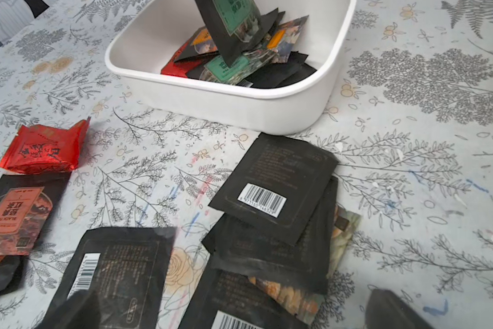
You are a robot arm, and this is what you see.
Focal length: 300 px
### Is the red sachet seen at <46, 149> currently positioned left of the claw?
Yes

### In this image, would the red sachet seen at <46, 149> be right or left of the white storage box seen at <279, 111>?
Left

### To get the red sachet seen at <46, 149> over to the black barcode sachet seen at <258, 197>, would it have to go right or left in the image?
Right

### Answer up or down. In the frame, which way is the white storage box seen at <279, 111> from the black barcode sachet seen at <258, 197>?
Up

